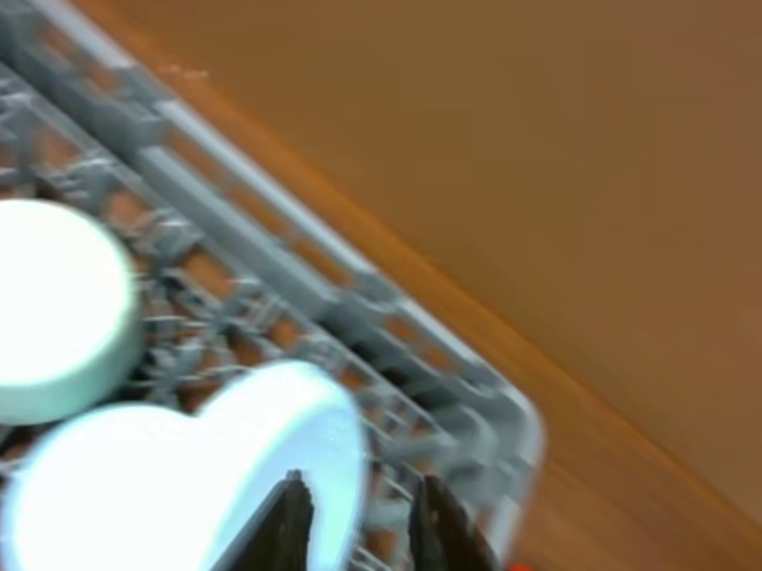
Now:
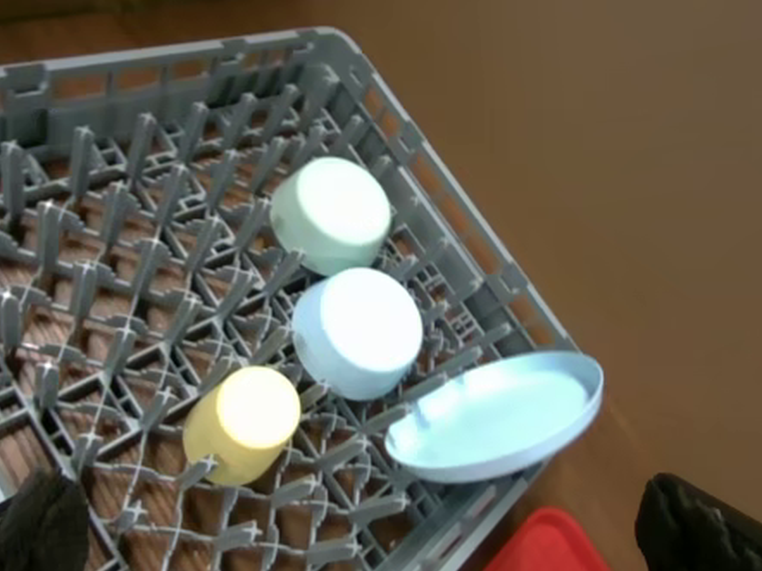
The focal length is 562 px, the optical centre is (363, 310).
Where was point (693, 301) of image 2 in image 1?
[645, 241]
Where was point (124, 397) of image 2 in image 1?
out of view
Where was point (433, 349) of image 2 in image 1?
hidden
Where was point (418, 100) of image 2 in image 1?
out of view
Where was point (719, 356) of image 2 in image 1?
[686, 304]
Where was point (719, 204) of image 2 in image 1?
[676, 103]
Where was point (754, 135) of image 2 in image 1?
out of view
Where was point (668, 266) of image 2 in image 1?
[602, 200]
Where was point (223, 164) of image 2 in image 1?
out of view
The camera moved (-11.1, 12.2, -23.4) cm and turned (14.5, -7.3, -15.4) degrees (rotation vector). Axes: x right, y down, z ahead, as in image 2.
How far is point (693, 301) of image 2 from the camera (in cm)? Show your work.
In image 1: (645, 241)
Lens distortion: small
With the camera's turn undone = (645, 241) rotated by (-14.5, 7.3, 15.4) degrees = (737, 478)
Parallax in y = 478 - 301 = 177 px
Pixels from centre = 478 - 310 = 168 px
Depth = (focal length * move down - pixels from centre * move ahead) / parallax = (562 * 12.2 - 168 * (-23.4)) / 177 = (6856.4 - (-3931.2)) / 177 = 10787.6 / 177 = 60.9 cm
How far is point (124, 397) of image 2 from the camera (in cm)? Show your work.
In image 1: out of view, so can't triangulate
Depth: about 42.9 cm
